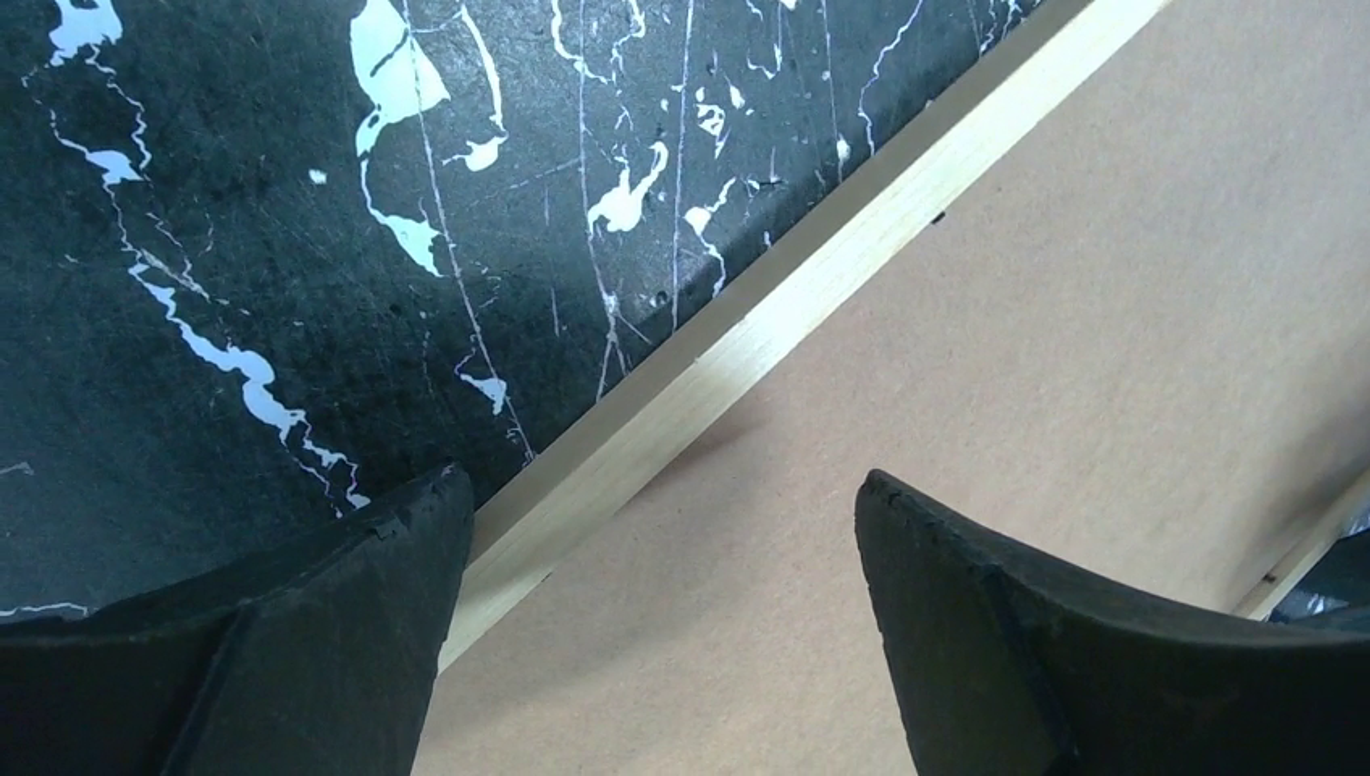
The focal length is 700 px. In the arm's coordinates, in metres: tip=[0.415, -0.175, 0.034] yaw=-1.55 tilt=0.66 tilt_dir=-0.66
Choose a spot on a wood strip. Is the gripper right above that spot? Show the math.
Wood strip: pixel (563, 497)
Going straight down, the gripper lands at: (651, 468)
Offset right in the image ≈ -0.020 m
Offset up in the image ≈ -0.003 m
Image right, in the arm's axes = (cos(yaw), sin(yaw)) = (cos(-1.55), sin(-1.55)) = (0.021, -1.000)
Image up, in the arm's axes = (-sin(yaw), cos(yaw)) = (1.000, 0.021)
Move = offset right × image right + offset up × image up = -0.020 × (0.021, -1.000) + (-0.003) × (1.000, 0.021) = (-0.003, 0.020) m
New position = tip + move = (0.415, -0.175) + (-0.003, 0.020) = (0.412, -0.155) m
Distance to move = √((-0.003)² + 0.020²) = 0.02022 m
Lined up (within 0.02 m)? 0.02022 ≥ 0.02, so no
